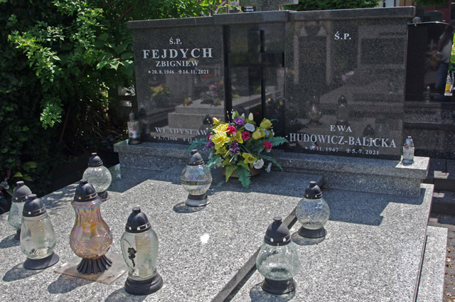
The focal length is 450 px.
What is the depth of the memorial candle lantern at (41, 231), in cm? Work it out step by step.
Edges: (31, 194), (42, 269)
Actual size ≈ 31.5 cm
Apparent size = √((42 - 31)² + (269 - 194)²) = 76 px
Depth = focal length × actual size / apparent size = 450 × 31.5 / 76 = 186.5 cm
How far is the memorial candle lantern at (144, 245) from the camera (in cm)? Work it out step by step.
Edges: (136, 206), (144, 295)
Actual size ≈ 32.8 cm
Apparent size = √((144 - 136)² + (295 - 206)²) = 89 px
Depth = focal length × actual size / apparent size = 450 × 32.8 / 89 = 165.8 cm
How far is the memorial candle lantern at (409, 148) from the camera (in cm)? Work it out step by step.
Edges: (409, 135), (407, 164)
Actual size ≈ 17.5 cm
Apparent size = √((409 - 407)² + (164 - 135)²) = 29 px
Depth = focal length × actual size / apparent size = 450 × 17.5 / 29 = 271.6 cm
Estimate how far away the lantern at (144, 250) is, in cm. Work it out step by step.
Edges: (136, 206), (144, 295)
Actual size ≈ 32.8 cm
Apparent size = √((144 - 136)² + (295 - 206)²) = 89 px
Depth = focal length × actual size / apparent size = 450 × 32.8 / 89 = 165.8 cm
